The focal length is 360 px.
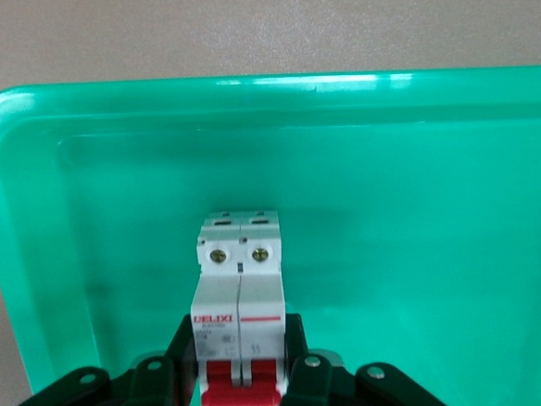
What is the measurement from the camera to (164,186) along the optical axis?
183 mm

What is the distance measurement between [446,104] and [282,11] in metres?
0.082

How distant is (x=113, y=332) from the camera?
0.211 metres

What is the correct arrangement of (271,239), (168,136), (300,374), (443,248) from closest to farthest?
(300,374)
(271,239)
(168,136)
(443,248)

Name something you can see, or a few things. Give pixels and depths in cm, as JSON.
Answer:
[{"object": "circuit breaker", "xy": [241, 289], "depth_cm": 14.3}]

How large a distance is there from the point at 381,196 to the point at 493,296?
0.094 m

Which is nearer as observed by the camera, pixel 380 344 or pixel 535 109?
pixel 535 109

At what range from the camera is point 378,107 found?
15.1 cm

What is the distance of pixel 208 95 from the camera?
0.469 ft

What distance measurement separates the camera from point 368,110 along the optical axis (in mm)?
155

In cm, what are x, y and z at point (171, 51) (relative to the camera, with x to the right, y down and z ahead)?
(-4.6, -7.0, 16.4)

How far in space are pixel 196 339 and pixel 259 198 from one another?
0.078m

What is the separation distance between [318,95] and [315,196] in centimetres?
5.9

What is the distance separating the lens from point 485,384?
0.755 ft

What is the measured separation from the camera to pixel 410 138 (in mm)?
179

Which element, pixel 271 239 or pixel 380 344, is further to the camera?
pixel 380 344

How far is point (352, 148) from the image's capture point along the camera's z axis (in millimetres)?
179

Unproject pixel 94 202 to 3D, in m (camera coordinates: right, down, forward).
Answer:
(-0.092, 0.000, 0.185)
